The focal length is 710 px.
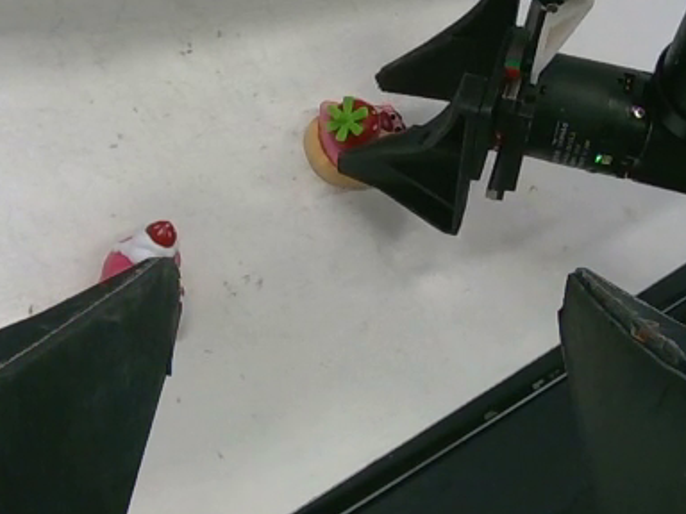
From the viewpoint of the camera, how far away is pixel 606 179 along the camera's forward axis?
0.553 meters

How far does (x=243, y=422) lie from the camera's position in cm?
36.7

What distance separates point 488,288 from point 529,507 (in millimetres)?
136

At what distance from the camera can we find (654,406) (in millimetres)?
96

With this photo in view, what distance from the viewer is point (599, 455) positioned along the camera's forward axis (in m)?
0.122

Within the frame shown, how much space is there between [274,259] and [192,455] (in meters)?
0.113

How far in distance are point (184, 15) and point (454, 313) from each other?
0.822 feet

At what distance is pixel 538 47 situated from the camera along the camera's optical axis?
1.016 ft

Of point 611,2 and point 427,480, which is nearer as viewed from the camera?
point 427,480

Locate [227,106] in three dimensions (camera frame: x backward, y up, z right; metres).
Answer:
(-0.422, 0.091, -0.069)

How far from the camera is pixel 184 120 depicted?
407mm

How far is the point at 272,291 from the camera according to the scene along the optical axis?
396 millimetres

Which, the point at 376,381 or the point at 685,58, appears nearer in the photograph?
the point at 685,58

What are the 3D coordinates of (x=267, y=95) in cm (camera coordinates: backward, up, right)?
(-43.7, 10.1, -4.7)

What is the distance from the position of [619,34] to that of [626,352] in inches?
24.18

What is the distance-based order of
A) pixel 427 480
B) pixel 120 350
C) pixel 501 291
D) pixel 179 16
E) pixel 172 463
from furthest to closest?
pixel 501 291 → pixel 179 16 → pixel 427 480 → pixel 172 463 → pixel 120 350

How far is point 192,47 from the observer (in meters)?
0.425

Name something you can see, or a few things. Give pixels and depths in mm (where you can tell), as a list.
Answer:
- strawberry toy (351, 132): 401 mm
- pink cake toy (145, 248)
